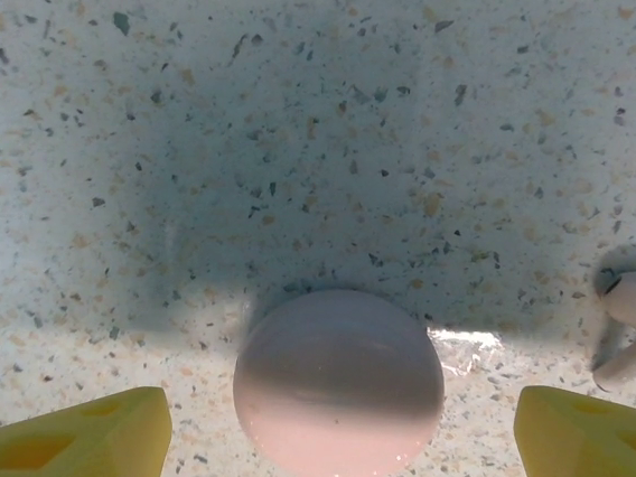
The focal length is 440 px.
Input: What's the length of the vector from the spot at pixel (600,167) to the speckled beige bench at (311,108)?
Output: Approx. 6.6 centimeters.
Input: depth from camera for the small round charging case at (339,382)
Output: Approx. 9.4 centimeters.
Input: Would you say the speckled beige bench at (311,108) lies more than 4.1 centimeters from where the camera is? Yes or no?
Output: Yes.
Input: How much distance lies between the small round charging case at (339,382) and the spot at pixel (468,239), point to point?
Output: Approx. 4.4 centimeters.
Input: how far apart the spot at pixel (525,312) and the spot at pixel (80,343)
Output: Approx. 11.5 centimeters.
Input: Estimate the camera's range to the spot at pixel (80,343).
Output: Approx. 11.7 centimeters.
